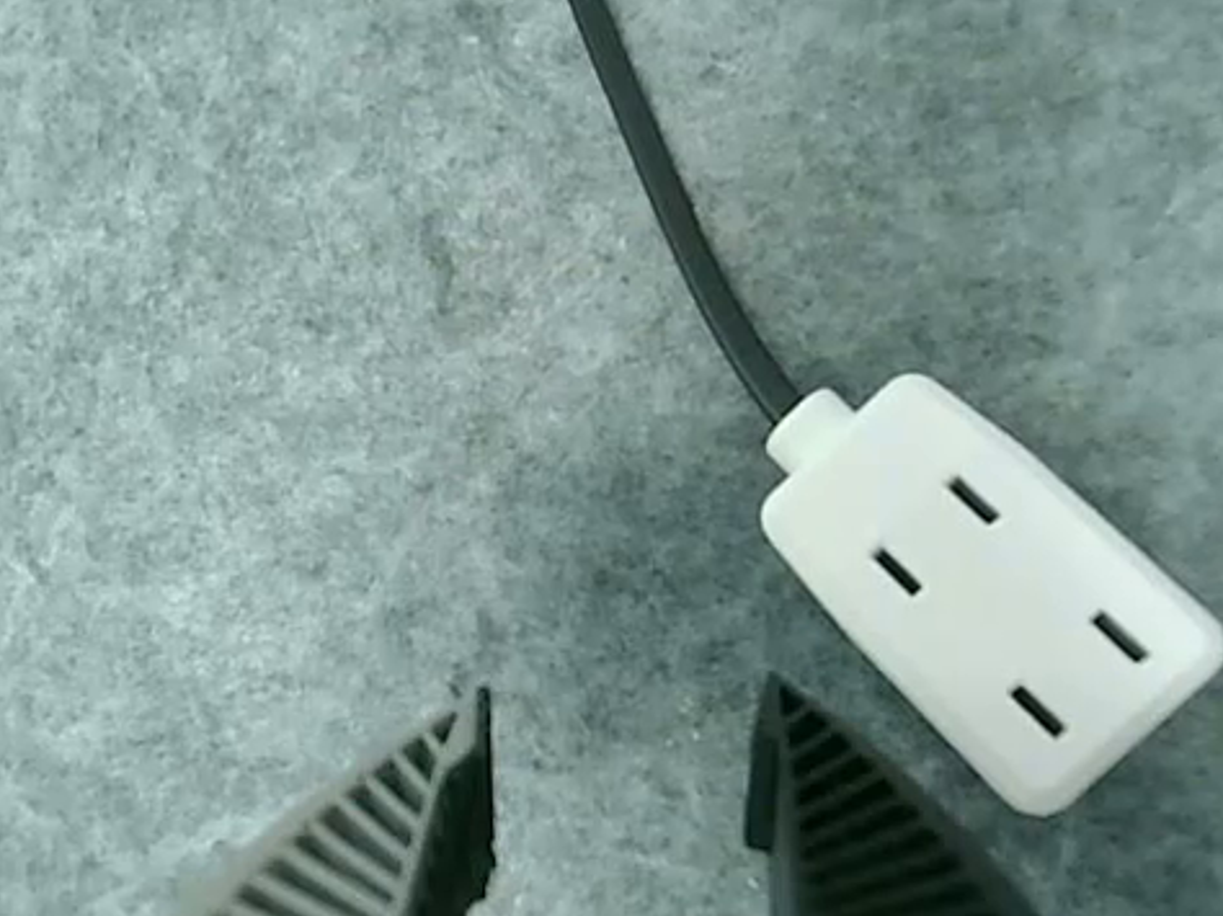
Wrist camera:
Q: How long is the outlet block in reality? In mm, please.
A: 55 millimeters.
Q: From this photo, how wide is the outlet block? In mm, please.
A: 29 millimeters.
